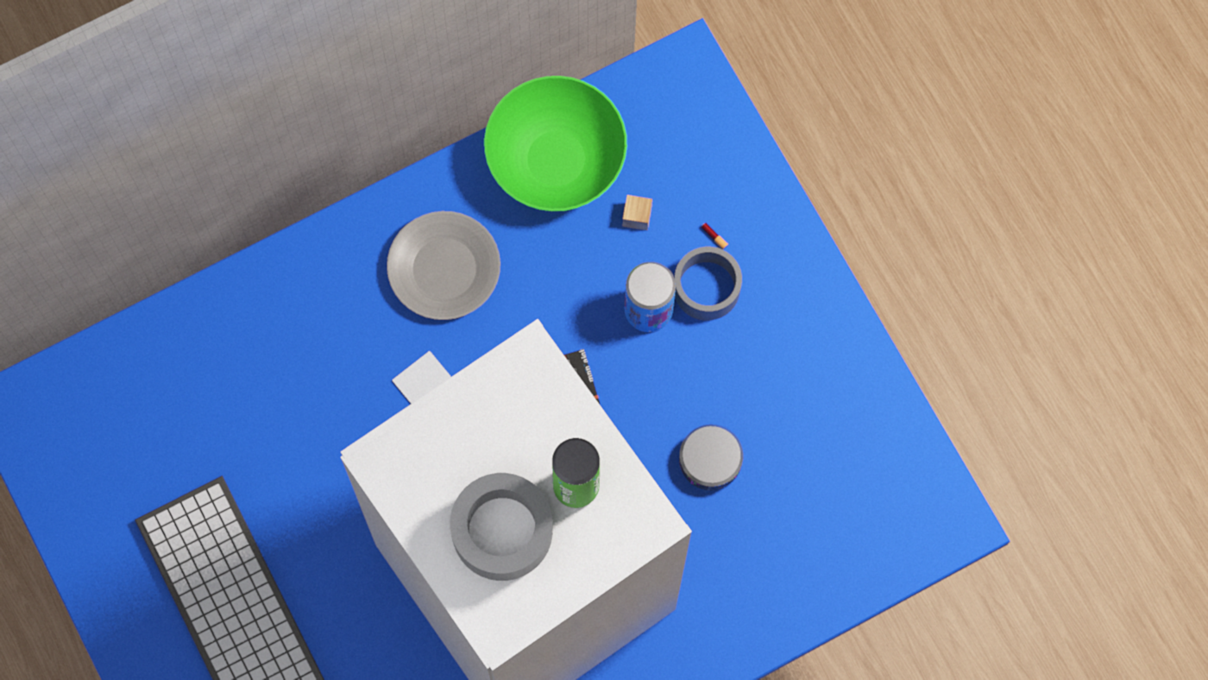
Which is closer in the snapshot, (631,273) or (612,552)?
(612,552)

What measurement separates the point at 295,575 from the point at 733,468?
1.972ft

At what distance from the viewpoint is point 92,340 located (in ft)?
11.88

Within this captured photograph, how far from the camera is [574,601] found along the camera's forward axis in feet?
9.81

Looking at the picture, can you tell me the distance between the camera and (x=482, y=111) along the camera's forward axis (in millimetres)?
4262

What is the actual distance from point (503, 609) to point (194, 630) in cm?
67.6

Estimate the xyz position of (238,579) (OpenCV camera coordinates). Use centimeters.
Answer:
(-48.4, 31.7, 352.1)

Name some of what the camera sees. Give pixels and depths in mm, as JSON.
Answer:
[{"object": "block", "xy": [637, 212], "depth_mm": 3639}]

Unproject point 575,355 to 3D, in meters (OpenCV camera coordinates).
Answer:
(-0.039, 0.020, 3.592)

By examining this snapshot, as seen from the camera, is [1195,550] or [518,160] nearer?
[518,160]

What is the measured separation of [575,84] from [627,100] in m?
0.10

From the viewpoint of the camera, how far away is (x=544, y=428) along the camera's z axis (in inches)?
119.80

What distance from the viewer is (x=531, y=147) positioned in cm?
369.6

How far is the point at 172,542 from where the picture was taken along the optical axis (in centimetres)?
353.3

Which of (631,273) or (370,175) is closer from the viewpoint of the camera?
(631,273)

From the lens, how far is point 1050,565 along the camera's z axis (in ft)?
14.06

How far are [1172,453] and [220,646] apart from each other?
167.3 cm

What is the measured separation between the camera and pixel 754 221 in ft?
12.05
